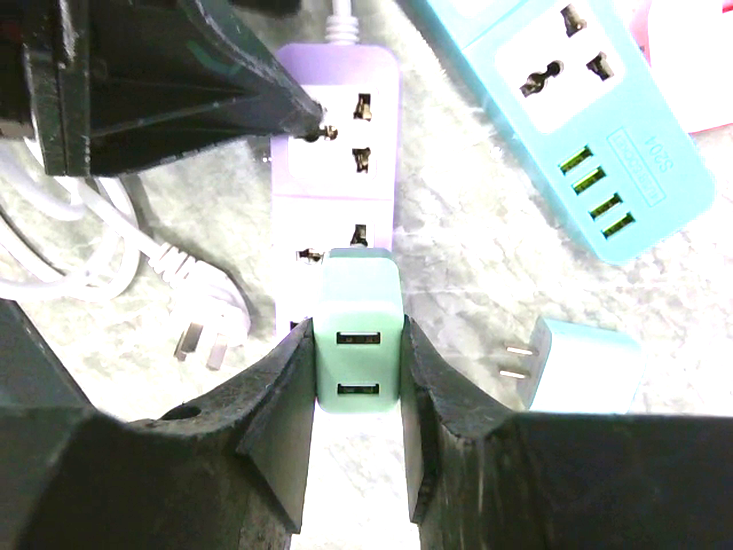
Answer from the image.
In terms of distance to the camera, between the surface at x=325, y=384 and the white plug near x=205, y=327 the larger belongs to the white plug near x=205, y=327.
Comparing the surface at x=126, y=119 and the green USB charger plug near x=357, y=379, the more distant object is the surface at x=126, y=119.
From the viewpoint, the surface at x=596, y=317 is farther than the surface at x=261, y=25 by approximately 1.1 in.
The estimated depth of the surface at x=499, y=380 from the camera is 9.1 in.
